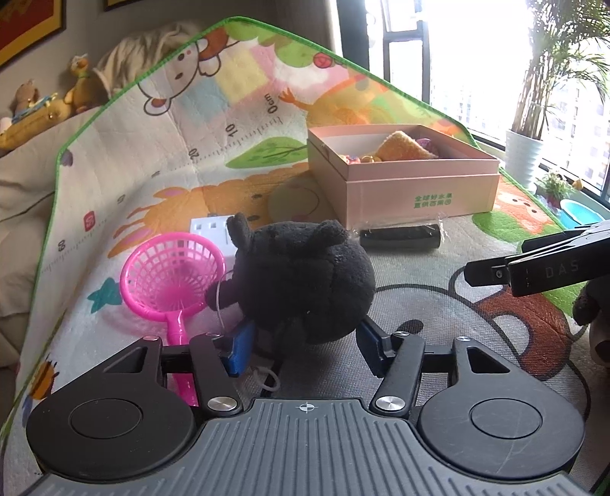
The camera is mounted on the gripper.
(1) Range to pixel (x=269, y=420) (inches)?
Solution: Measured from the camera, pixel (x=269, y=420) is 2 inches away.
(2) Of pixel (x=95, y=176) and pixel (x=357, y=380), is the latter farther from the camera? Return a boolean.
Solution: false
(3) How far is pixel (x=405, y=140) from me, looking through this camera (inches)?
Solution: The camera's distance to pixel (x=405, y=140) comes out to 14 inches.
